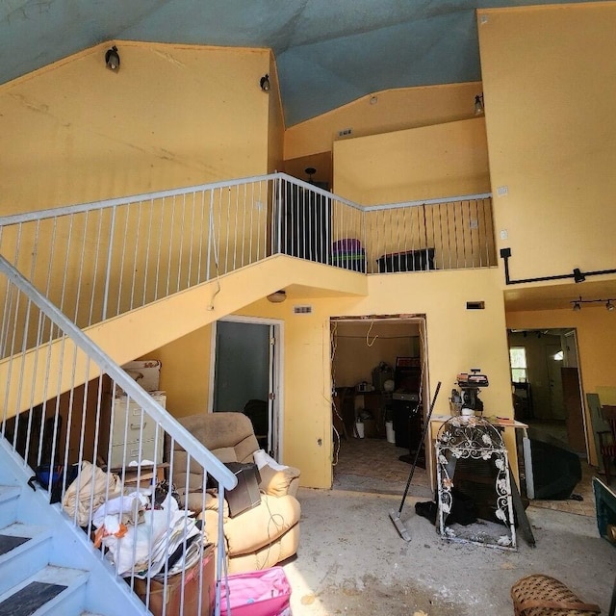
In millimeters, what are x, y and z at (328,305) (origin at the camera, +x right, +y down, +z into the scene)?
(293, -34, 4953)

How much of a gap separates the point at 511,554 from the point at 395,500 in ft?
4.52

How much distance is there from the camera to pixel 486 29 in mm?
4688

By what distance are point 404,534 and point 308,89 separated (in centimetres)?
665

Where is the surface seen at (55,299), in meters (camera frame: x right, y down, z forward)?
(-2.42, -0.08, 3.35)

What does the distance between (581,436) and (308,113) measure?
742 centimetres

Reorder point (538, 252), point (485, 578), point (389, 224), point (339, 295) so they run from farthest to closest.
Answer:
1. point (389, 224)
2. point (339, 295)
3. point (538, 252)
4. point (485, 578)

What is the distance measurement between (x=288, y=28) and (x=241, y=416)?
5149 mm

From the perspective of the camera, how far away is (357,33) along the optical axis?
195 inches

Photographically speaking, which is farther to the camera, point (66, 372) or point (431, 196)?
point (431, 196)

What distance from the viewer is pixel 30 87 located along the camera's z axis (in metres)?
3.54

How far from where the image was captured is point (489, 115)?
177 inches

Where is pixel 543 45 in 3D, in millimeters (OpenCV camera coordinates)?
(2897, -3228, 4301)

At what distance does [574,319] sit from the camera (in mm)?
5578

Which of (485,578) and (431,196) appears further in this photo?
(431,196)

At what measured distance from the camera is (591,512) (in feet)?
12.7

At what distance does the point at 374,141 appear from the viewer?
19.7ft

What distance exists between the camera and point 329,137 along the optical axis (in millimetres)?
6605

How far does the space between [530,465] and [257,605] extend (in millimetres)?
3059

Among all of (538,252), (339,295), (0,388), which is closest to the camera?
(0,388)

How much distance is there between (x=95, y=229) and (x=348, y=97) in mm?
5003

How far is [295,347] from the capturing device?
5.02 meters
